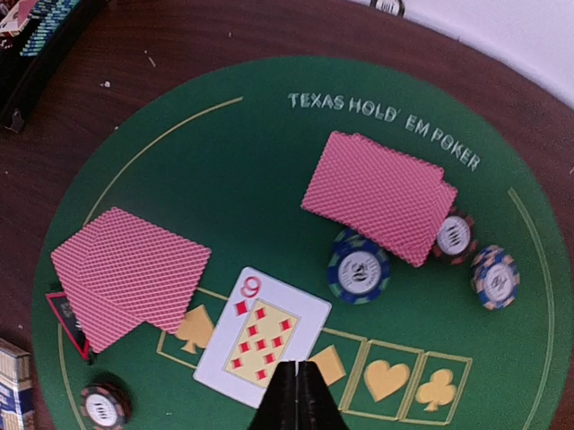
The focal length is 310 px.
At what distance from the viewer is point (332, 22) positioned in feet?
0.820

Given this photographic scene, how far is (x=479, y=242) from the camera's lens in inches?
8.07

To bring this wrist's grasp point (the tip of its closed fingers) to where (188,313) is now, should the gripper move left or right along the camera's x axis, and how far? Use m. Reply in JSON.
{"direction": "left", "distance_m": 0.071}

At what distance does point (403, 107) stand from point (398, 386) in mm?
214

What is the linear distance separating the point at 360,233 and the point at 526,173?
17.6 centimetres

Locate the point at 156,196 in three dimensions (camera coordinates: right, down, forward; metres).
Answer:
(-0.098, -0.012, 0.207)

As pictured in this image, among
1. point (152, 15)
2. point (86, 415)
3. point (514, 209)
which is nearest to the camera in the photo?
point (86, 415)

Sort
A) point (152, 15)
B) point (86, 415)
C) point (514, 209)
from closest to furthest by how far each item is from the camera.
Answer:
point (86, 415) < point (514, 209) < point (152, 15)

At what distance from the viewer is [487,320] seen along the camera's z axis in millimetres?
192

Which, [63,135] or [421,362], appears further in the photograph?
[63,135]

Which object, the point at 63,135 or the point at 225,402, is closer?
the point at 225,402

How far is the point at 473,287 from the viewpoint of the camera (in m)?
0.193

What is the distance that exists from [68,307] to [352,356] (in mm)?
209

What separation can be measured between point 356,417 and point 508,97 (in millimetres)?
320

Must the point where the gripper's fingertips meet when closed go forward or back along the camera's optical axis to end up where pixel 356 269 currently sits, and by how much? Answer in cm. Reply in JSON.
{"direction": "forward", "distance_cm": 9.4}

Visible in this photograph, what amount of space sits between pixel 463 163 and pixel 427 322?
0.128m

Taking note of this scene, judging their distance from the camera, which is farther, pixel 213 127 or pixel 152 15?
pixel 152 15

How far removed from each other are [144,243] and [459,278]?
0.753 feet

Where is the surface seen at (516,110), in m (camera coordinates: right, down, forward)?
(0.226, -0.103, 0.237)

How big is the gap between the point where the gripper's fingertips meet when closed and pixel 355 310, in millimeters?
110

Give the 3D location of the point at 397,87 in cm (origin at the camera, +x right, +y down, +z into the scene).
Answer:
(9.0, -10.6, 23.2)

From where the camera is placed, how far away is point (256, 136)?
0.718 feet

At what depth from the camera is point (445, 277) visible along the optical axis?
0.652 ft

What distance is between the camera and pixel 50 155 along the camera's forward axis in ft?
0.710

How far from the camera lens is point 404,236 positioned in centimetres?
19.3

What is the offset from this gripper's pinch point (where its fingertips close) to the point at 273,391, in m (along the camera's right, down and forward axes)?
(-0.007, -0.006, -0.020)

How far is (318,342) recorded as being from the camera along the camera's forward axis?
0.188 metres
